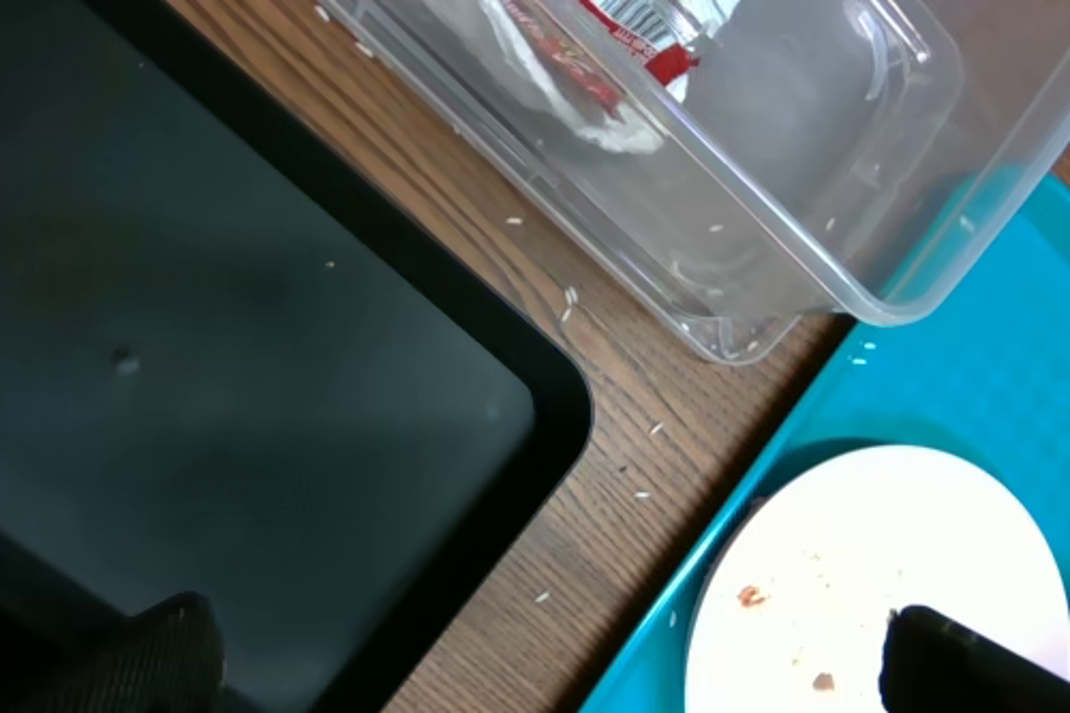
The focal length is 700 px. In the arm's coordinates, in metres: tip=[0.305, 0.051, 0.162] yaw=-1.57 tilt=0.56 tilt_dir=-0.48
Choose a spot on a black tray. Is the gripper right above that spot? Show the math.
Black tray: at (125, 322)
Where the gripper would land: (424, 491)
Gap right in the picture ≈ -0.100 m
Gap up in the picture ≈ 0.058 m
Picture right, in the arm's axes = (cos(yaw), sin(yaw)) = (cos(-1.57), sin(-1.57)) = (0.001, -1.000)
Picture up, in the arm's axes = (-sin(yaw), cos(yaw)) = (1.000, 0.001)
Move = gap right * picture right + gap up * picture up = -0.100 * (0.001, -1.000) + 0.058 * (1.000, 0.001) = (0.058, 0.100) m
Target = tip + move = (0.305, 0.051) + (0.058, 0.100) = (0.363, 0.151) m
Length of the move = sqrt(0.058^2 + 0.100^2) = 0.116 m
Lined up (within 0.02 m)? 0.116 >= 0.02, so no
